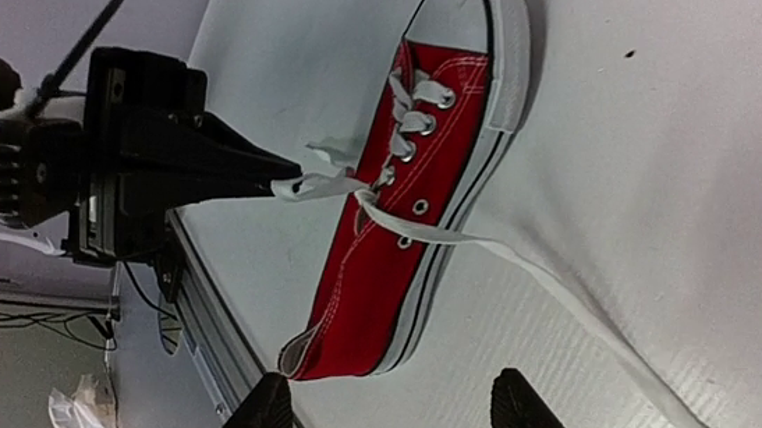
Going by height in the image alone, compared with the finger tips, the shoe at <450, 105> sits higher.
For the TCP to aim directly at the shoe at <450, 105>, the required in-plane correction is 1.0 in right and 0.2 in up.
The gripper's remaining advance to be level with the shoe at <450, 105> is 6.0 in.
